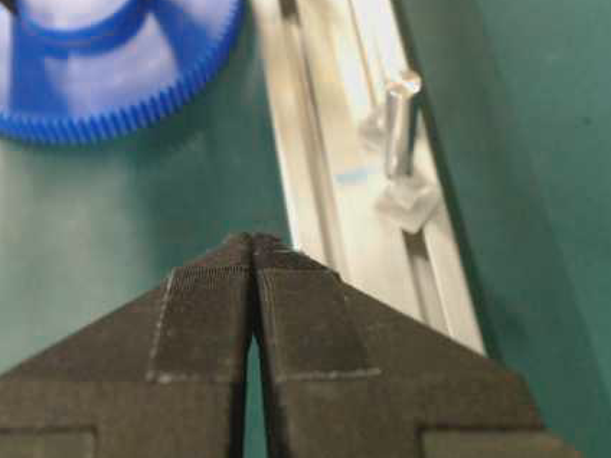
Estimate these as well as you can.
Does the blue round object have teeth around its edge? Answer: Yes, it does.
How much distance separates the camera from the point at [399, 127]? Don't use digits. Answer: thirty-three centimetres
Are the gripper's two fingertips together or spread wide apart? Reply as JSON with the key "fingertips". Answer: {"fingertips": "together"}
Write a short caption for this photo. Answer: Gripper above a metal rail and blue gear
